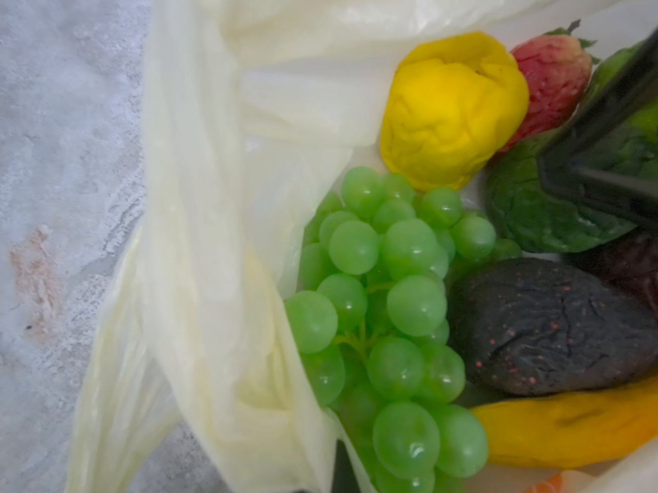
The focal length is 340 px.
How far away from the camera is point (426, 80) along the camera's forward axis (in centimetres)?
15.1

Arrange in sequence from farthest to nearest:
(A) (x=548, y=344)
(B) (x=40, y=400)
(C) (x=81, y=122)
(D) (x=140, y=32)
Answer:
(D) (x=140, y=32)
(C) (x=81, y=122)
(B) (x=40, y=400)
(A) (x=548, y=344)

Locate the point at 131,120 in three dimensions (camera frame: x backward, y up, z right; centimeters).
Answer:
(-20.4, 7.0, -11.7)

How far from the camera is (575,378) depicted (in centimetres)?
12.1

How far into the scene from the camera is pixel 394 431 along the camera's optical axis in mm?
93

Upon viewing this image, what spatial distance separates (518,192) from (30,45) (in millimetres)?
303

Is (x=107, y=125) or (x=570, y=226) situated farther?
(x=107, y=125)

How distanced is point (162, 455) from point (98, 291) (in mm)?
79

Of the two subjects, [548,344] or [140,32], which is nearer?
[548,344]

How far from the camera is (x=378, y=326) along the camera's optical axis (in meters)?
0.116

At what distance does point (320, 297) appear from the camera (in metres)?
0.108

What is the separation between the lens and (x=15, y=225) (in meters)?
0.174

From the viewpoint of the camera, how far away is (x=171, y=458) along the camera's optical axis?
5.44 inches

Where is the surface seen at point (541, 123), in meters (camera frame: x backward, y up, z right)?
(-0.189, 0.064, 0.119)

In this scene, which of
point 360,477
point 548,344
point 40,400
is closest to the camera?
point 360,477

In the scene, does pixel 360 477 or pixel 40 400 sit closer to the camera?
pixel 360 477

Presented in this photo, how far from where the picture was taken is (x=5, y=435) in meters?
0.138

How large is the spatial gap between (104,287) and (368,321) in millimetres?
132

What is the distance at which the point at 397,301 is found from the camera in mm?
106

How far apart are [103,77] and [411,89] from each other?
0.191 m

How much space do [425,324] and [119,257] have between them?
0.152 metres

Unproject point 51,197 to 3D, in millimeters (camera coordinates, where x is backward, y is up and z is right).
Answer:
(-182, 24, -148)

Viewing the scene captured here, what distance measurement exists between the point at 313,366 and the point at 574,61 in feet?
0.660
